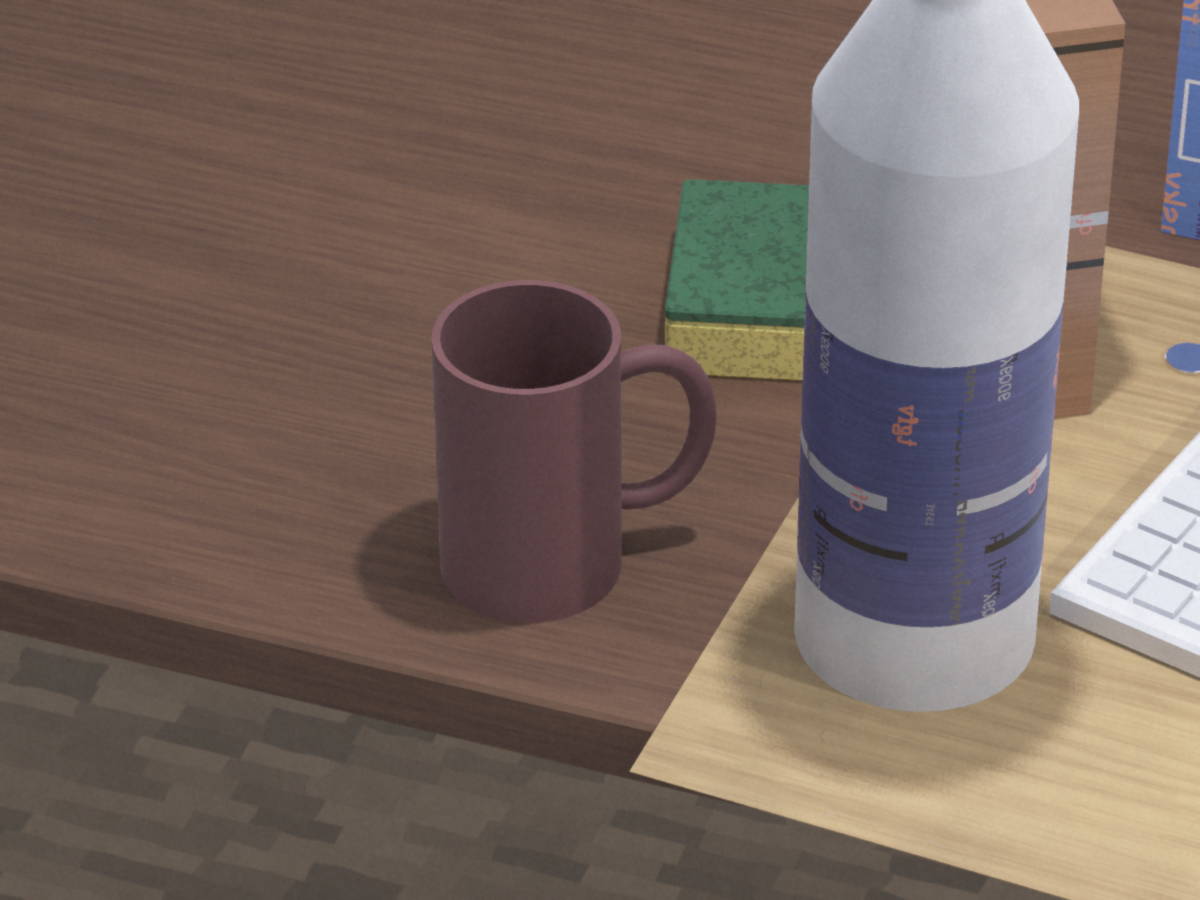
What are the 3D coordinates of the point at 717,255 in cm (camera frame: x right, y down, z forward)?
(4.7, -7.7, 162.3)

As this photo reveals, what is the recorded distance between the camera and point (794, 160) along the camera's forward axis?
1.732m

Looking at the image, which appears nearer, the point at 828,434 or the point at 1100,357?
the point at 828,434

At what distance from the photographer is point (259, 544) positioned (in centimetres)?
153.6

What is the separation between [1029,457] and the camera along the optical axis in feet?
4.620

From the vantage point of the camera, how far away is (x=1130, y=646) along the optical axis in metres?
1.485

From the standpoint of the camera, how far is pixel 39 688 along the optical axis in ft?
9.212

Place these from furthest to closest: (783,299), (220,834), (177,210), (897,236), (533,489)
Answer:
(220,834) > (177,210) > (783,299) > (533,489) > (897,236)

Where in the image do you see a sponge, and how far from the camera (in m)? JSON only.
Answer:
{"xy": [740, 278], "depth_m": 1.611}

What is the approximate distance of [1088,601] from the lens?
148.7 cm

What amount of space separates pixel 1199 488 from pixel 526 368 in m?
0.256

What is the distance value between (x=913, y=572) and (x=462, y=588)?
7.09 inches

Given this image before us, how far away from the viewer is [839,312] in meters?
1.371

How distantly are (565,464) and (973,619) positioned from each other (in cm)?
15.5

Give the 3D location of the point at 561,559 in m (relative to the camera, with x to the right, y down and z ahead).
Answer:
(-0.014, 0.040, 1.485)

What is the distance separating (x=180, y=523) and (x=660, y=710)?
209 mm

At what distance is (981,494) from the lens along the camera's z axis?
140.3cm
